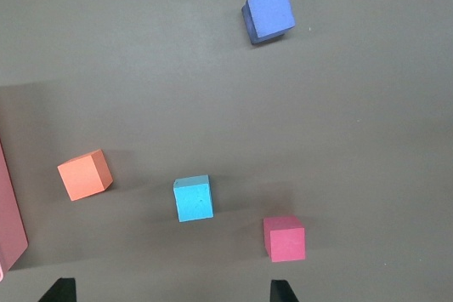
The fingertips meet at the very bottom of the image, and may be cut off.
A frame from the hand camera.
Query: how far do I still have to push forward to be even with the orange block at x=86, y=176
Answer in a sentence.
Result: The approach depth from the fingertips to the orange block at x=86, y=176 is about 37.1 centimeters.
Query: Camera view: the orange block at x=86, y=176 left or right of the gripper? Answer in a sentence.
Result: The orange block at x=86, y=176 lies to the gripper's left.
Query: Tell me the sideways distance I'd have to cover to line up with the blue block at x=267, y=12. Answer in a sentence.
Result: The lateral offset of the blue block at x=267, y=12 from the gripper fingertips is 11.5 centimeters right.
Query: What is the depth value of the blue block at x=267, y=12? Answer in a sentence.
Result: The depth of the blue block at x=267, y=12 is 48.3 centimeters.
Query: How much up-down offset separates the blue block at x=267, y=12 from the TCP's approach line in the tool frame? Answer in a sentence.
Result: Seen from the wrist camera, the blue block at x=267, y=12 sits off the gripper axis vertically, at 25.5 centimeters up.
